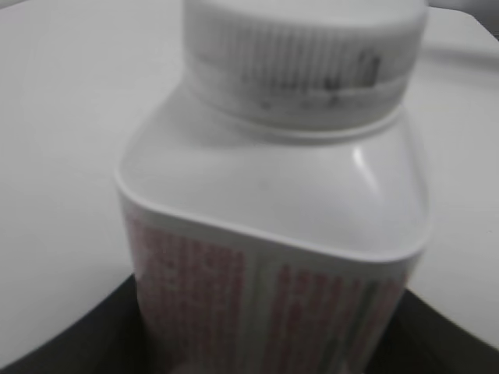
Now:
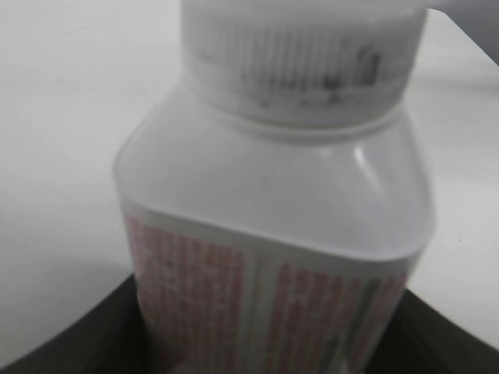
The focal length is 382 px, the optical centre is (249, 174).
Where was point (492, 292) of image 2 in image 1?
out of view
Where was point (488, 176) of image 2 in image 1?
out of view
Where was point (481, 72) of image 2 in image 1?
out of view
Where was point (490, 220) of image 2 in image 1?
out of view
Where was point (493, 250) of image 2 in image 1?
out of view
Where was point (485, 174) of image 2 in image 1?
out of view
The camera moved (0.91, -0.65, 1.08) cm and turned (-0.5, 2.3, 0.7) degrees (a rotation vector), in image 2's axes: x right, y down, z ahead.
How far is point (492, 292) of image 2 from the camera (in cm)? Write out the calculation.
Match in image 1: out of view, so can't triangulate
Estimated depth ≈ 14.9 cm
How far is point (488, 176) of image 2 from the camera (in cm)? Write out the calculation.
Match in image 1: out of view, so can't triangulate
Estimated depth ≈ 20.9 cm
